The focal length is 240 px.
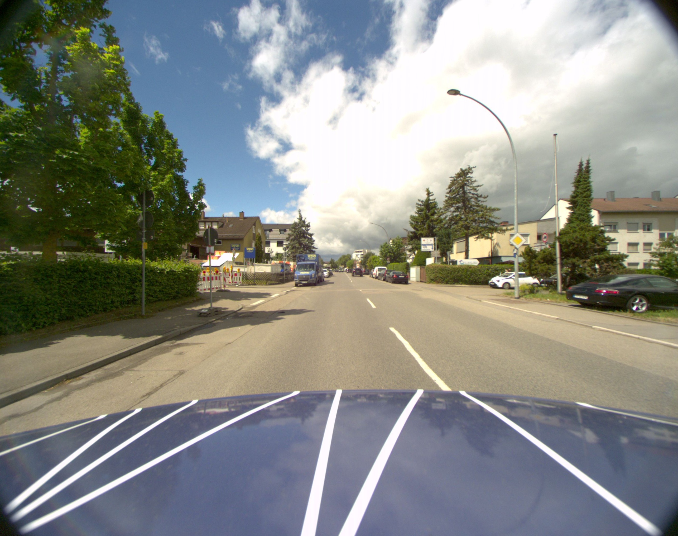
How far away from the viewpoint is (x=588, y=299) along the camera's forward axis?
831 centimetres

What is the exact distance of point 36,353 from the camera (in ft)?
15.1

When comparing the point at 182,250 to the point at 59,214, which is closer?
the point at 59,214

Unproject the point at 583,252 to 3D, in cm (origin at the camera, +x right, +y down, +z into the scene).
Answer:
(1169, -71, 1144)

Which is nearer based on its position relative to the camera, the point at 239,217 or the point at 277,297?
the point at 277,297

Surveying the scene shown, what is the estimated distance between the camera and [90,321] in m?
6.55

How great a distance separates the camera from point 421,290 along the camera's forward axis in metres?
17.4

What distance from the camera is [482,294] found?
53.0 ft

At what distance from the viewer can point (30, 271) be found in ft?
17.1

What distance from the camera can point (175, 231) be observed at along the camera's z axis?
11.7m

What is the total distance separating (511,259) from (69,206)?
1357 inches

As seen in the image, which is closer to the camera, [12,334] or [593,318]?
[12,334]

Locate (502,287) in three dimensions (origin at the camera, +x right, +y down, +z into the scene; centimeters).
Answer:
(1333, 159, 1955)

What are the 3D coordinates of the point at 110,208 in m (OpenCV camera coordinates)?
(-5.68, -1.48, 5.99)

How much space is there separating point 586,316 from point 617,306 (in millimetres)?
900

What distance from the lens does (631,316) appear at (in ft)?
25.1

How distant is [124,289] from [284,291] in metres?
10.9

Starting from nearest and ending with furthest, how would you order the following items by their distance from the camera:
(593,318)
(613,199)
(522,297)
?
1. (593,318)
2. (522,297)
3. (613,199)

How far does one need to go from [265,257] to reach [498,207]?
35.9 metres

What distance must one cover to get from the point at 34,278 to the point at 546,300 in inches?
670

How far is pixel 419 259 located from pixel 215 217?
37.3 metres

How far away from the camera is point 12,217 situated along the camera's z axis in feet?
18.1

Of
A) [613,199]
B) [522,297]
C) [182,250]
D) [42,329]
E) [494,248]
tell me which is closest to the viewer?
[42,329]
